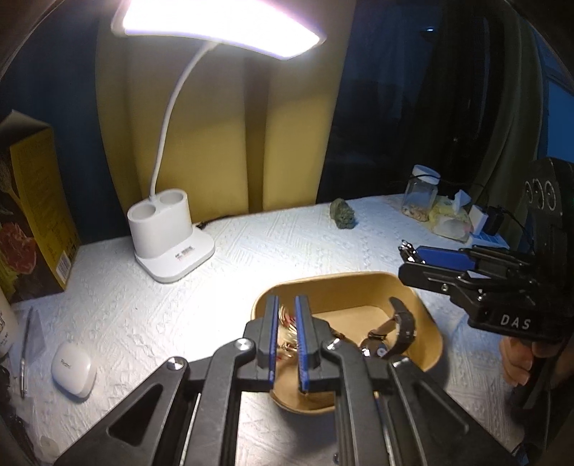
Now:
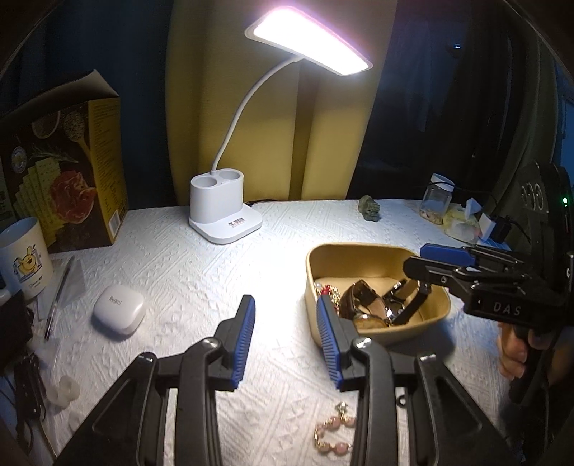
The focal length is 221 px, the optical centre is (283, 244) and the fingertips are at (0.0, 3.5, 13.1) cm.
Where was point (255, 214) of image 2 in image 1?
[207, 239]
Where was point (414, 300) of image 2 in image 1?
[397, 345]
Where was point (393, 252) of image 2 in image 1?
[371, 279]
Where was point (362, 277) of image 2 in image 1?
[335, 310]
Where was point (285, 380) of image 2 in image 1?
[242, 445]
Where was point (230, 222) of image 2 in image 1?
[177, 253]
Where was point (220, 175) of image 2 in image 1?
[160, 199]
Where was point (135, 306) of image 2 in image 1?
[84, 368]
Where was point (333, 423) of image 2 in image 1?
out of view
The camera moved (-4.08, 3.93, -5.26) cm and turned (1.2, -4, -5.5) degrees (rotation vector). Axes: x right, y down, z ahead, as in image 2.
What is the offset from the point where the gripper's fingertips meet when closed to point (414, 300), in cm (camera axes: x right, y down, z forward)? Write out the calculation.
Same point in image 1: (397, 345)
Lens distortion: too large to triangulate
Depth by eye ≈ 18.9 cm
Right of the camera ≈ 13.2 cm
Down from the camera ≈ 5.7 cm
Offset = (right, down, depth) - fingertips = (13.2, 5.7, 18.9) - (0.0, 3.5, 13.1) = (13.2, 2.2, 5.8) cm
Between the fingers? no
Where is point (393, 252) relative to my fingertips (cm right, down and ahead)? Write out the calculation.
Same point in image 1: (371, 279)
Lens distortion: small
Without the rotation = (371, 279) rotated by (-1.2, 4, 5.5) degrees = (386, 294)
Shift in y = 294 - 252 = 42 px
Pixels from centre = 294 - 244 = 50 px
Depth = (focal length × move down - pixels from centre × move ahead) / shift = (221 × 3.93 - 50 × (-5.26)) / 42 = (868.53 - (-263)) / 42 = 1131.53 / 42 = 26.9 cm
Right of the camera ≈ 14.7 cm
Down from the camera ≈ 1.1 cm
Offset = (right, down, depth) - fingertips = (14.7, 1.1, 26.9) - (0.0, 3.5, 13.1) = (14.7, -2.4, 13.8) cm
Between the fingers? no
